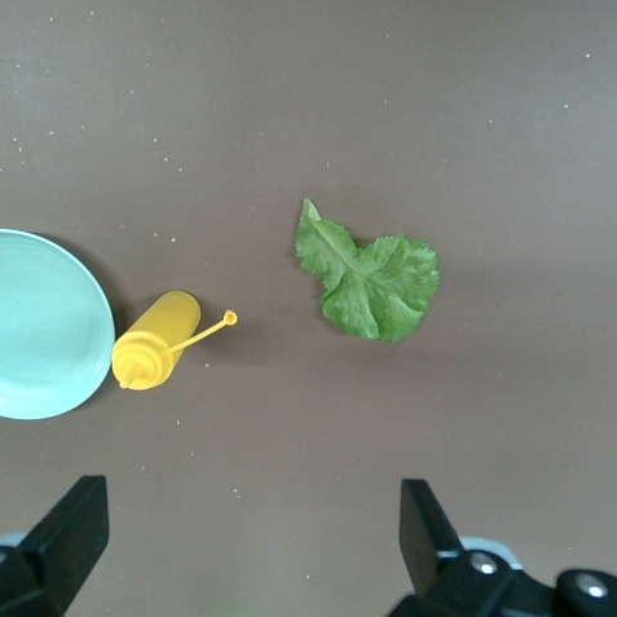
Q1. If the yellow squeeze bottle at pixel column 149, row 351 and the leaf were packed in a box in reverse order from how the photo shows them, which side would the yellow squeeze bottle at pixel column 149, row 351 be on, right or left?
A1. Right.

Q2. With image x growing to the right, if the target is the leaf and the gripper is at the yellow squeeze bottle at pixel column 149, row 351, is the error (target x minus gripper x) negative or positive?
A2. Positive.

